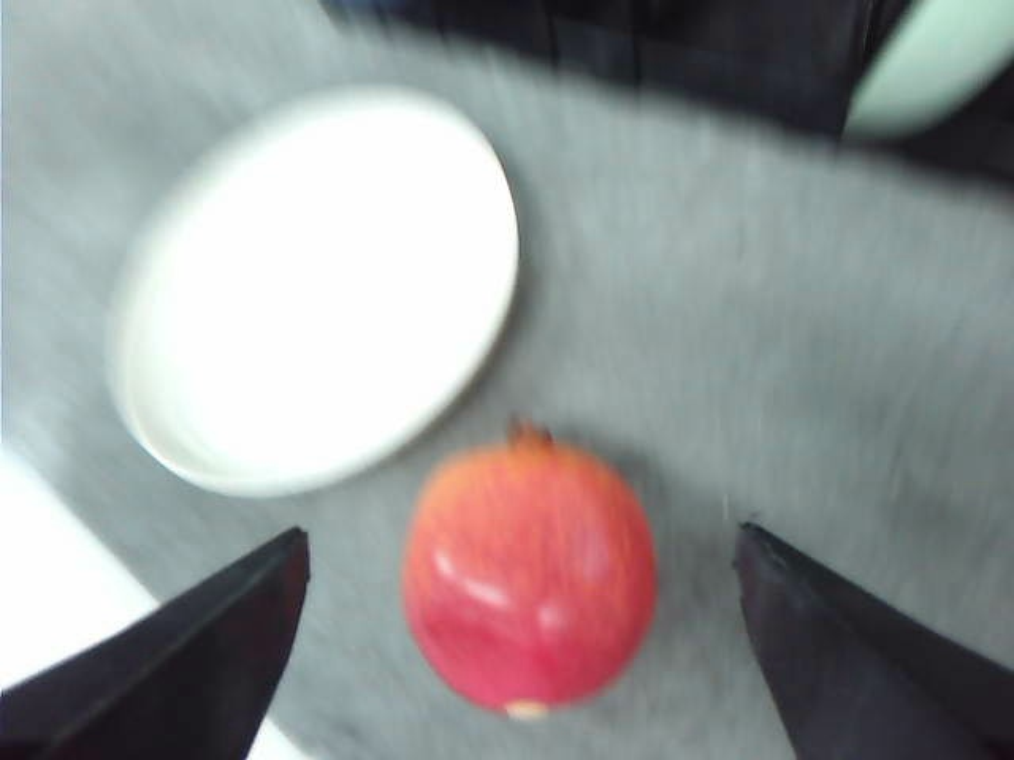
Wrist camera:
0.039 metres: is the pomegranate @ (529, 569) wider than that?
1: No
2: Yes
2

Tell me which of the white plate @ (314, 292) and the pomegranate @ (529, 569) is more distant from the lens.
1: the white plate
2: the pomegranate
1

